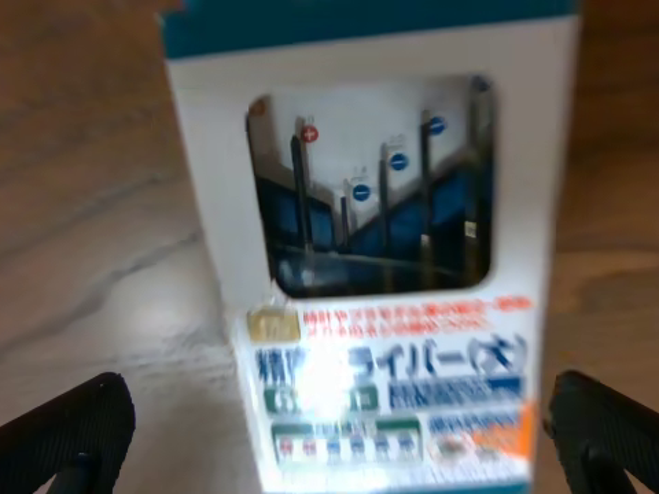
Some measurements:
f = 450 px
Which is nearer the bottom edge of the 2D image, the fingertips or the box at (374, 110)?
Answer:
the fingertips
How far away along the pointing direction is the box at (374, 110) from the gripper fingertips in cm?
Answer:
around 3.2 centimeters
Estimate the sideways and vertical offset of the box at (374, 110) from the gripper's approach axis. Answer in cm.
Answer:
right: 0.9 centimeters, up: 5.7 centimeters
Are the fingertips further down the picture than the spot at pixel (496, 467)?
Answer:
no
